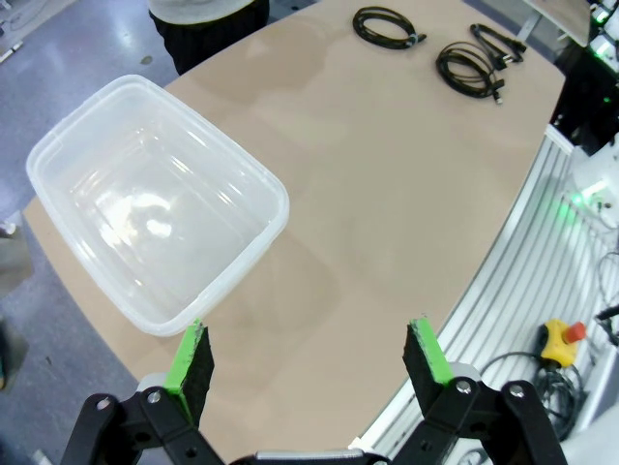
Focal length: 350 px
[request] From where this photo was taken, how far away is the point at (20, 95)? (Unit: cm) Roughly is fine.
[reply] ~163 cm
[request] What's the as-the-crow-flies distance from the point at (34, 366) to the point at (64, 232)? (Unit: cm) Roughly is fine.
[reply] ~135 cm
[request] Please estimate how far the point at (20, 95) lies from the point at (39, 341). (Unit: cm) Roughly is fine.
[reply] ~167 cm
